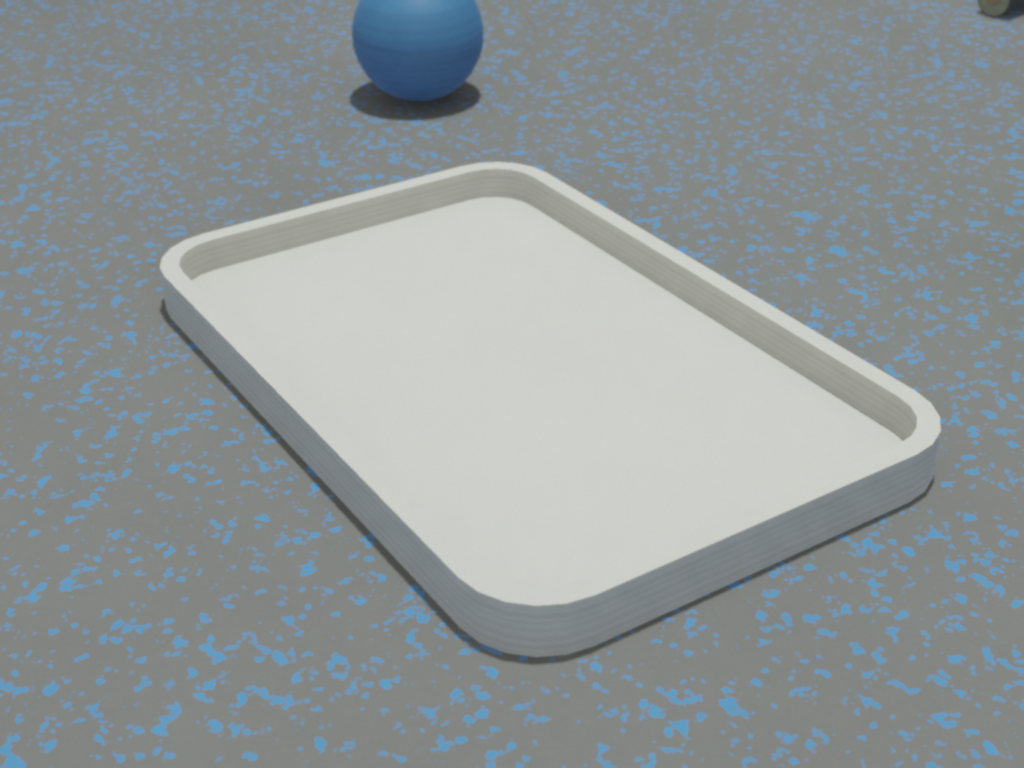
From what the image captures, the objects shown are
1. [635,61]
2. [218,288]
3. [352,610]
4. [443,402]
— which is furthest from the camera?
[635,61]

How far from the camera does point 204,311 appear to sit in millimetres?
341

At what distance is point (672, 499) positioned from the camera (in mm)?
290

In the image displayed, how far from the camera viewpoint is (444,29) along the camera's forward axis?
0.46 m

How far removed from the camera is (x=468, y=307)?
359 mm

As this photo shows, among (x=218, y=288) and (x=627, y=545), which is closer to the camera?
(x=627, y=545)

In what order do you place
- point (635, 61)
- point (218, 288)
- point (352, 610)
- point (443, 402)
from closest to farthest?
1. point (352, 610)
2. point (443, 402)
3. point (218, 288)
4. point (635, 61)

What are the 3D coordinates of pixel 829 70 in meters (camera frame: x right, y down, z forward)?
(0.109, -0.108, 0.508)

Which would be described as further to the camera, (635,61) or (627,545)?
(635,61)

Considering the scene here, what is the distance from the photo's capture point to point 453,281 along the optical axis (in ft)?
1.22

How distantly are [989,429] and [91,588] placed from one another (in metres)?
0.19

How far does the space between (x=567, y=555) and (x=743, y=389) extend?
7.1 centimetres

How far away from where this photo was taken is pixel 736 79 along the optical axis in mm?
501

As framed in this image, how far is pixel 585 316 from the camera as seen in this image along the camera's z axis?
354 millimetres

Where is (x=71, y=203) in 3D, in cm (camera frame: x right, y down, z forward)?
(-12.6, -5.2, 42.1)

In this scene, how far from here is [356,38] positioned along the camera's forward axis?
1.542 ft

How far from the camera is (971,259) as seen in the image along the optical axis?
1.260 ft

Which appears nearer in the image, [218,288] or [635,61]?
[218,288]

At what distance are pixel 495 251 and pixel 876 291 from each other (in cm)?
9.8

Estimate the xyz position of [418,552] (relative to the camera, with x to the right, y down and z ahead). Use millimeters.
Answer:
(-17, 31, 269)

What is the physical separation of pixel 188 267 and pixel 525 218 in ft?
0.30

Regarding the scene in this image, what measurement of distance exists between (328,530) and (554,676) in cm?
6.0

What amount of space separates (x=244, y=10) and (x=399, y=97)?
0.415 feet
